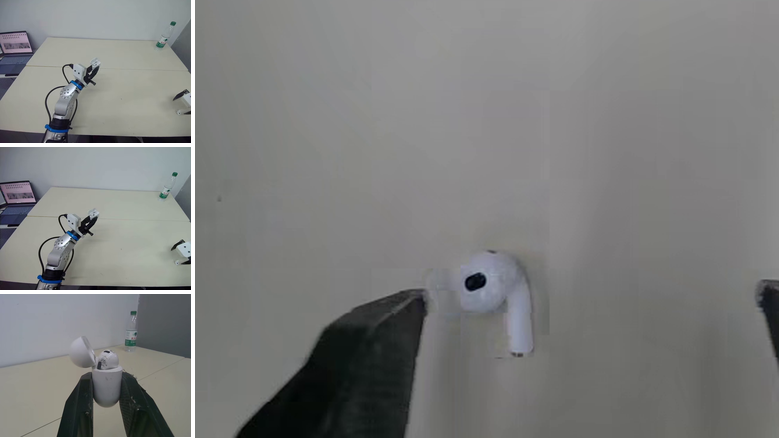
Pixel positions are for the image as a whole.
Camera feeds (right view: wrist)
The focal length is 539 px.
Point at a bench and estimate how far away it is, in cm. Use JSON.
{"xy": [661, 80], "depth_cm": 12.2}
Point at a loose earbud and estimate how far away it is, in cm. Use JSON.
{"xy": [487, 292], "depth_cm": 12.1}
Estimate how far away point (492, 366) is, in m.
0.128
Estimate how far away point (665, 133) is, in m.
0.123
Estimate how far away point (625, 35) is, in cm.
12.2
